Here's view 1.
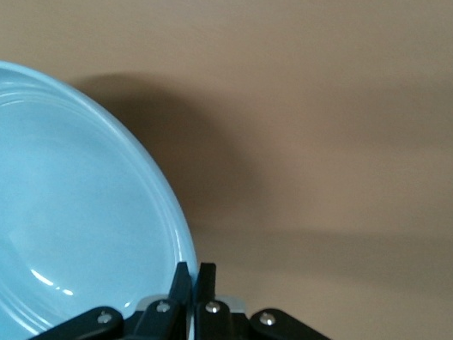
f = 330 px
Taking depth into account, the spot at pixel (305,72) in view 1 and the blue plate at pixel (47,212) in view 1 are 7 in apart.
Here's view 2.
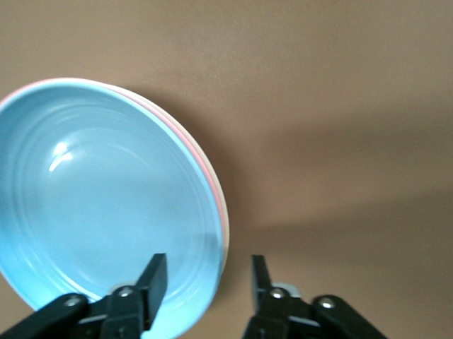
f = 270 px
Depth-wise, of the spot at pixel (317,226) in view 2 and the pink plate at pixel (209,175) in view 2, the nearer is the pink plate at pixel (209,175) in view 2.
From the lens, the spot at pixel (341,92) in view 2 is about 7 in away.
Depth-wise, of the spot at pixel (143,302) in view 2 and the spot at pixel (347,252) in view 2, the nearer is the spot at pixel (143,302) in view 2.
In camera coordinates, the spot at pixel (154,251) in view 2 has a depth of 8 in.
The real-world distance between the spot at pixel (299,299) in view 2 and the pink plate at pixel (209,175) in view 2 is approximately 3 in.
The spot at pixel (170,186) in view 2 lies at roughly 8 in from the camera.
